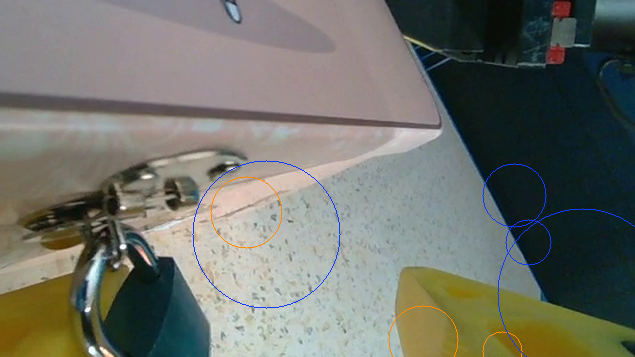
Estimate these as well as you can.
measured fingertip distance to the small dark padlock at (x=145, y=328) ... 2.8 cm
